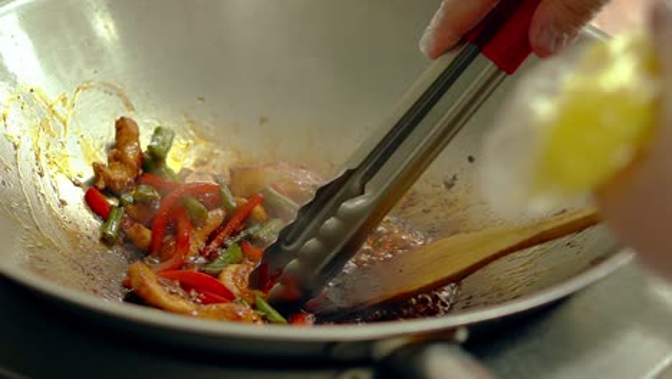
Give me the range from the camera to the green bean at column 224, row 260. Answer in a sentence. From the viewpoint of this photo, the green bean at column 224, row 260 is 698 millimeters away.
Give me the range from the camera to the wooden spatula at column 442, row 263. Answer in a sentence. From the viewpoint of this photo, the wooden spatula at column 442, row 263 is 635 millimeters away.
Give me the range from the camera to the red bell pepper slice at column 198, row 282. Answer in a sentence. From the viewpoint of this photo, the red bell pepper slice at column 198, row 282 is 669 millimeters away.
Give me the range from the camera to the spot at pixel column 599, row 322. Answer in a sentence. From the viewpoint of this photo, the spot at pixel column 599, row 322 is 601 millimeters away.
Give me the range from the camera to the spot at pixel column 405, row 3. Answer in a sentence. From the viewpoint of this photo, the spot at pixel column 405, row 3 is 779 millimeters away.
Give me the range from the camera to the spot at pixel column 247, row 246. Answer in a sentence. From the viewpoint of this photo, the spot at pixel column 247, row 246 is 711 millimeters away.
